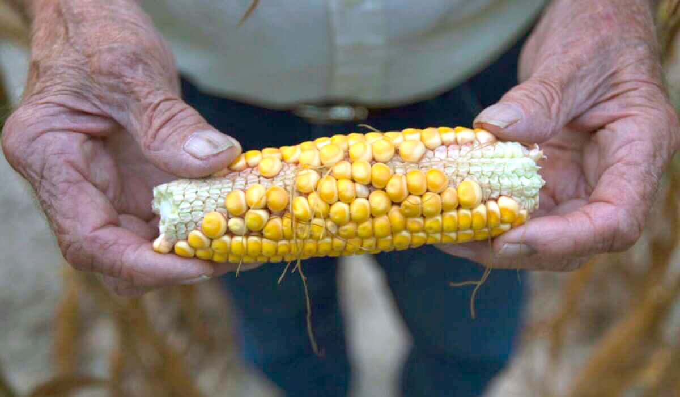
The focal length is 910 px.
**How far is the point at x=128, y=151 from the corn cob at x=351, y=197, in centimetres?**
11.7 cm

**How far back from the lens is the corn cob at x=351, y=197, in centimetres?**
36.7 cm

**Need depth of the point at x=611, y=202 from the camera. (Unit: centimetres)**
37.5 cm

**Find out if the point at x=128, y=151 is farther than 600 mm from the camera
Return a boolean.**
False

